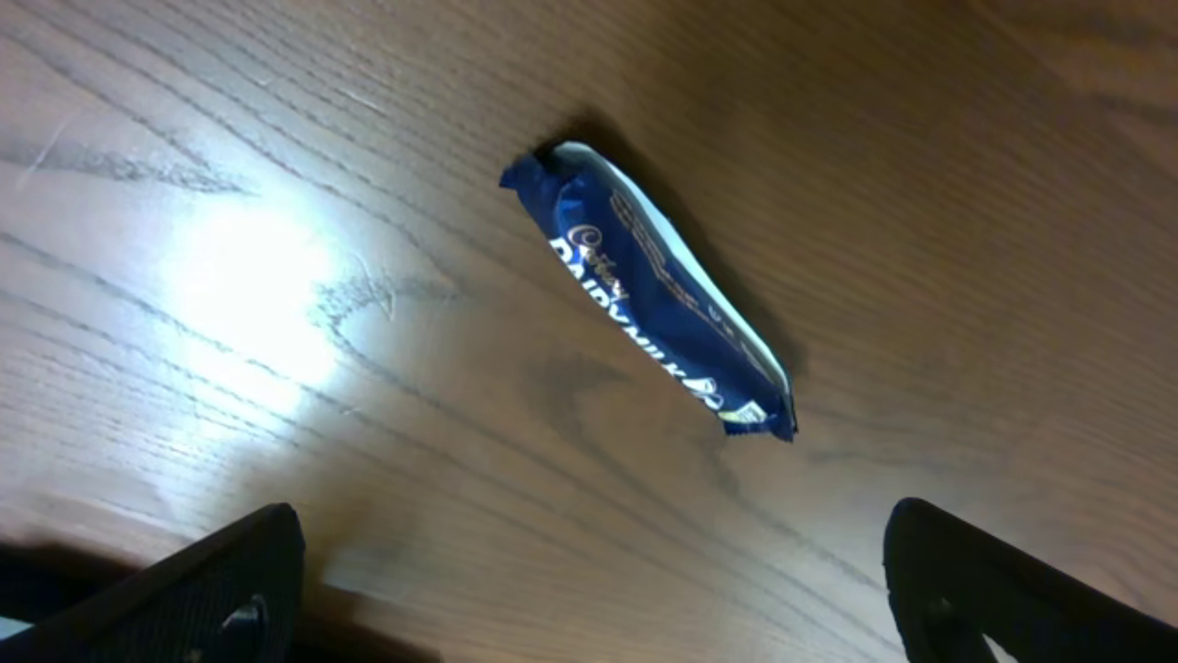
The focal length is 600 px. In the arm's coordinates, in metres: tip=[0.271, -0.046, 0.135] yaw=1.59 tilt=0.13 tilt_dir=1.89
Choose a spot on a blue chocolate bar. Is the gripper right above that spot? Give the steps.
Blue chocolate bar: at (648, 284)
Going straight down, the gripper lands at: (538, 273)
Gap right in the image ~ 0.039 m
Gap up in the image ~ 0.001 m
Image right, in the arm's axes = (cos(yaw), sin(yaw)) = (cos(1.59), sin(1.59)) = (-0.019, 1.000)
Image up, in the arm's axes = (-sin(yaw), cos(yaw)) = (-1.000, -0.019)
Move = gap right * image right + gap up * image up = 0.039 * (-0.019, 1.000) + 0.001 * (-1.000, -0.019) = (-0.002, 0.039) m
New position = tip + move = (0.271, -0.046) + (-0.002, 0.039) = (0.269, -0.007) m
Distance to move = sqrt((-0.002)**2 + 0.039**2) = 0.039 m
Lined up (within 0.02 m)? 0.039 >= 0.02, so no
